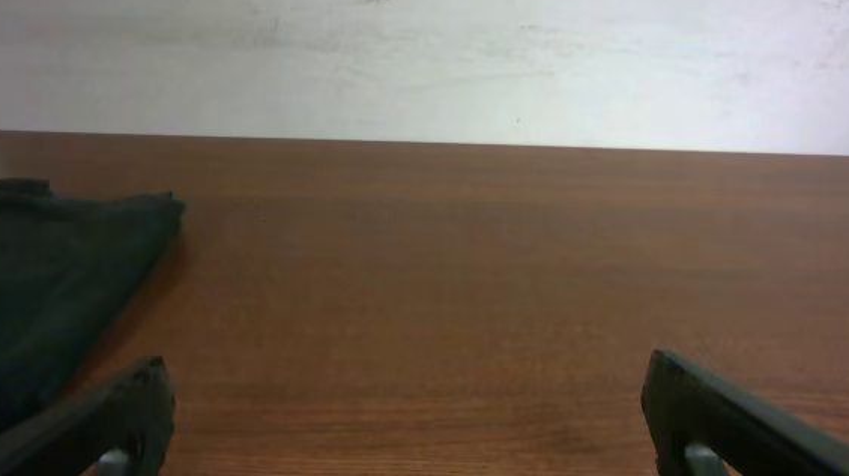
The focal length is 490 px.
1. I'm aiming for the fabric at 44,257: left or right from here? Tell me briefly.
My answer: left.
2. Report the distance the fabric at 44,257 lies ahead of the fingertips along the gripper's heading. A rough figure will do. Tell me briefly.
Roughly 22 cm ahead of the tips.
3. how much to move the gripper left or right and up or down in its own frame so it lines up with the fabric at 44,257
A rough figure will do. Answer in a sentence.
It's 26 cm to the left and 11 cm down.
